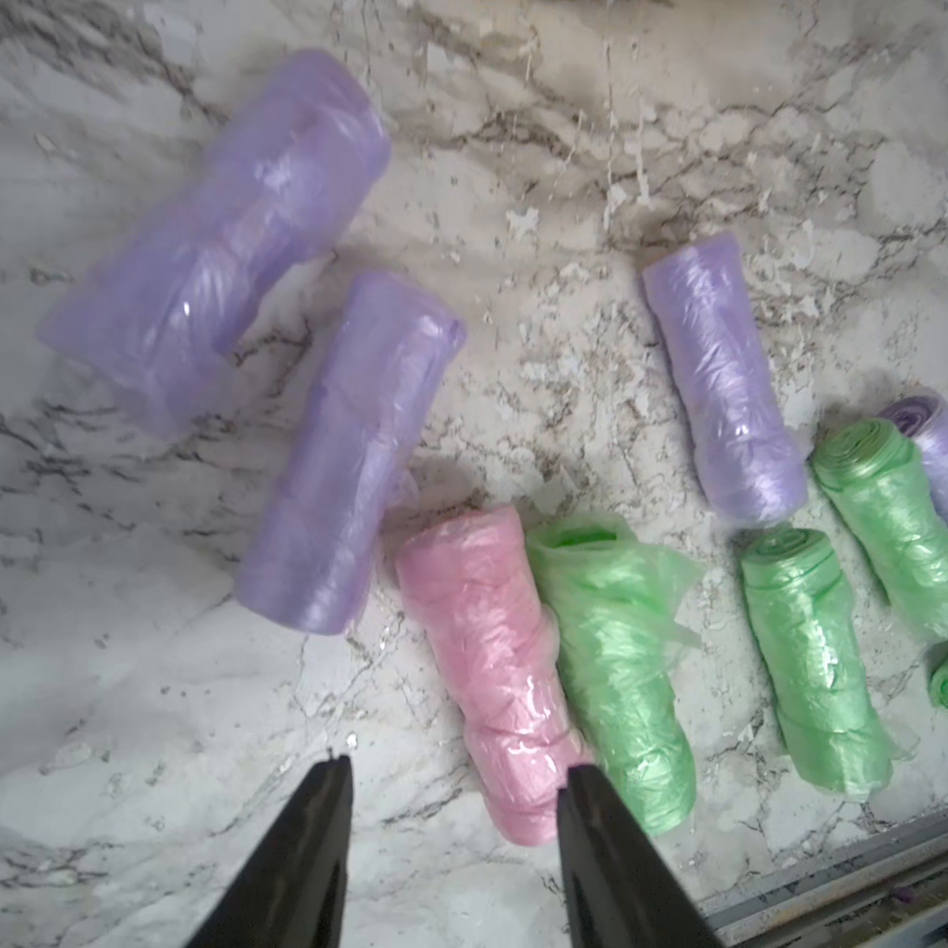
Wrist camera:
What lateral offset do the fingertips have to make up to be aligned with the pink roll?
Right 0.5 centimeters
